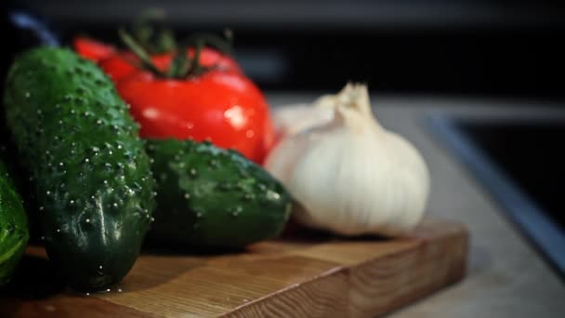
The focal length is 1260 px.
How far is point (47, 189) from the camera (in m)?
0.379
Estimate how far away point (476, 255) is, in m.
0.504
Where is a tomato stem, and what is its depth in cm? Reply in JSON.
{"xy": [139, 53], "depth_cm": 49.7}
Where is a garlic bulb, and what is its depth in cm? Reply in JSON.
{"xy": [352, 172], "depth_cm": 44.7}
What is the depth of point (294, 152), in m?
0.466
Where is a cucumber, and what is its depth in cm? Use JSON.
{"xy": [81, 165], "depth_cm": 38.2}
